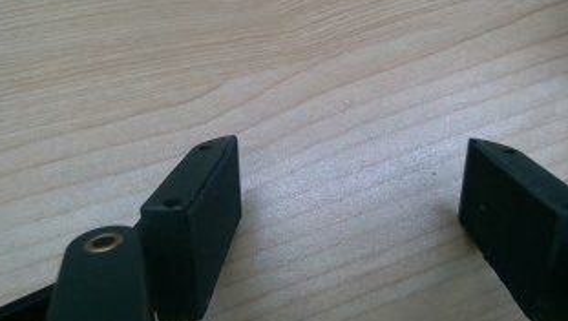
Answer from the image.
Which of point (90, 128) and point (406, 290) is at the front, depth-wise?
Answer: point (406, 290)
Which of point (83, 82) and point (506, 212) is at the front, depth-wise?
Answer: point (506, 212)
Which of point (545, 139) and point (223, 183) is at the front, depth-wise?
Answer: point (223, 183)
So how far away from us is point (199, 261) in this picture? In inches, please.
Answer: 2.8 inches
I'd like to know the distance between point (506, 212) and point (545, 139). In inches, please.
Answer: 2.4 inches
